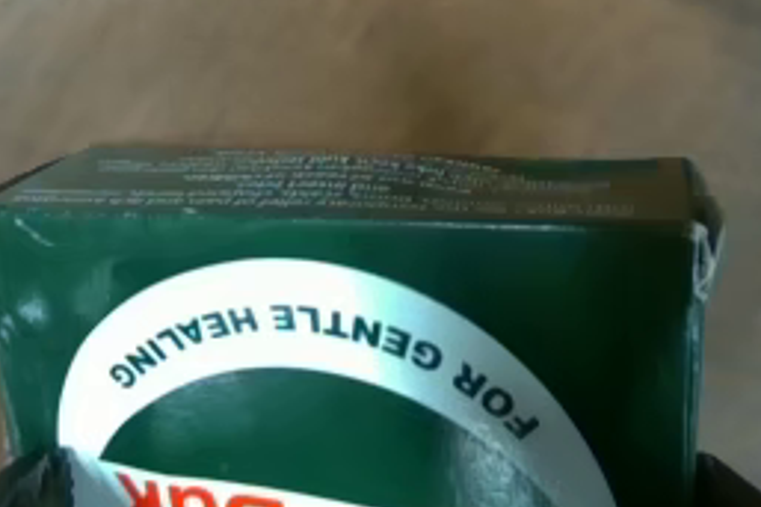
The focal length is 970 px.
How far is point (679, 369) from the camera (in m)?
0.076
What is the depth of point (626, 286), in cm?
7.5
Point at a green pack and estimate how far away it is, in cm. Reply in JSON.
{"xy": [350, 354], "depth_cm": 8.0}
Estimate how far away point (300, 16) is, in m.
0.108
